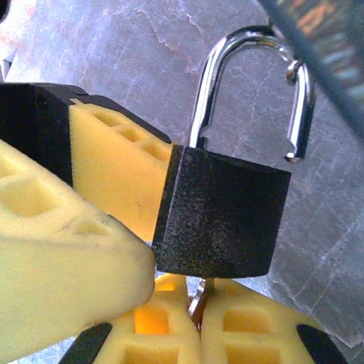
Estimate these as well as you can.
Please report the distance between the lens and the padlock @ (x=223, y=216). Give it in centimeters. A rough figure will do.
7

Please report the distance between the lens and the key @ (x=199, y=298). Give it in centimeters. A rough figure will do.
8

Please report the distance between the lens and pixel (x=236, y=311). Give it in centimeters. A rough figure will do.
7

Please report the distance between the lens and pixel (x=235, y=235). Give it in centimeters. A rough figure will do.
7

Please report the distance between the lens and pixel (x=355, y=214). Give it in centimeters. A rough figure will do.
9

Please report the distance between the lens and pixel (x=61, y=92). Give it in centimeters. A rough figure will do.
12

